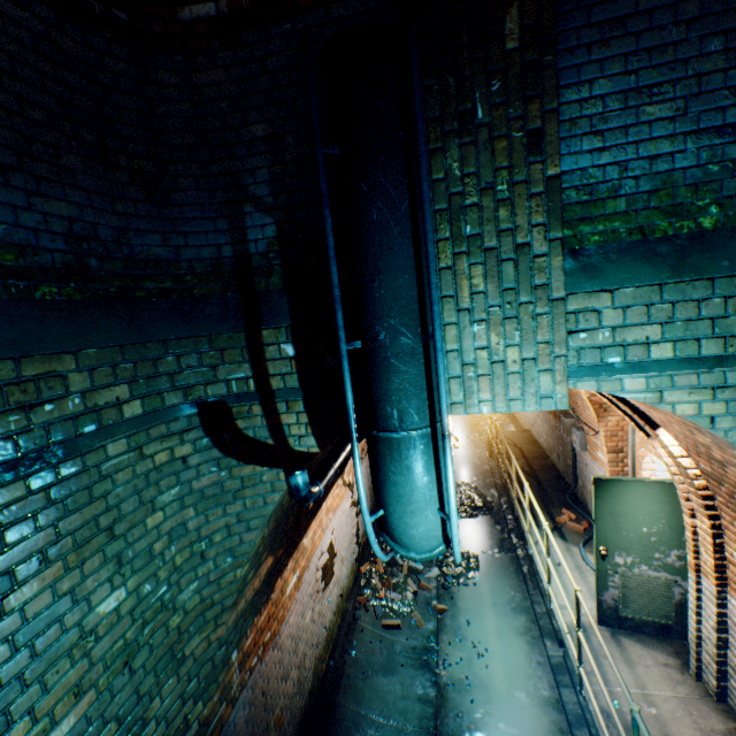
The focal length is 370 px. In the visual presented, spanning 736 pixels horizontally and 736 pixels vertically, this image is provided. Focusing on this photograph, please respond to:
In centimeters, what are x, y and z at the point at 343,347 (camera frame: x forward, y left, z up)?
(195, 13, 11)

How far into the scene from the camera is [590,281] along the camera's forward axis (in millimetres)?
2248

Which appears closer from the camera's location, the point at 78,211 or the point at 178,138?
the point at 78,211

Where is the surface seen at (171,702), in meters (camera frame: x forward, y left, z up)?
(2.46, 1.31, -2.23)

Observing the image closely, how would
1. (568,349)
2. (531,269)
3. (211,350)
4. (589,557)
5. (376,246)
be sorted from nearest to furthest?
1. (376,246)
2. (531,269)
3. (568,349)
4. (211,350)
5. (589,557)

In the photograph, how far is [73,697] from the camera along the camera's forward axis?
6.09 ft

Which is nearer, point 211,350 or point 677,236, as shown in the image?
point 677,236

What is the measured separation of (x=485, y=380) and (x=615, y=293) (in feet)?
3.06

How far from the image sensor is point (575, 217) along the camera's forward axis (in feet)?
7.30

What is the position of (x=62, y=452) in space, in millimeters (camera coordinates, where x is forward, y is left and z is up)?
(1887, 1565, -433)

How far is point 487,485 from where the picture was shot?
11.1 m

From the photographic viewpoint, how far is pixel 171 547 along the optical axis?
2531mm

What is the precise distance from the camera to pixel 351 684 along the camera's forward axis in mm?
5141

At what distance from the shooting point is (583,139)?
7.06 ft

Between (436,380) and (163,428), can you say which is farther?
(163,428)

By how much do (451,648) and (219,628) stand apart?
4742 mm

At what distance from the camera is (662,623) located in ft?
15.3

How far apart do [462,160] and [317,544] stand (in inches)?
193

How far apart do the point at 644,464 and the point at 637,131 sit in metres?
4.99

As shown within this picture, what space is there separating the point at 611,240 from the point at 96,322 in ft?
10.1

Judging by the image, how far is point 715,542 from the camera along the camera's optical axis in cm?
368

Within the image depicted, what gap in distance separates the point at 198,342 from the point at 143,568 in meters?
1.50

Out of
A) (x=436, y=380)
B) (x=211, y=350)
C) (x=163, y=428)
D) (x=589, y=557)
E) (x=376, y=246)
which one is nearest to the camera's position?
(x=376, y=246)
